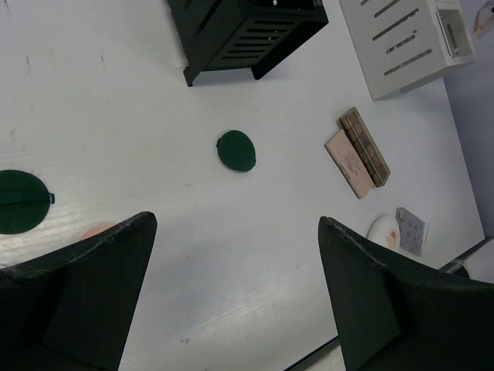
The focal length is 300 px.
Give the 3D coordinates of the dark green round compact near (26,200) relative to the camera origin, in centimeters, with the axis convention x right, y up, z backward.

(-18.5, -1.0, -25.2)

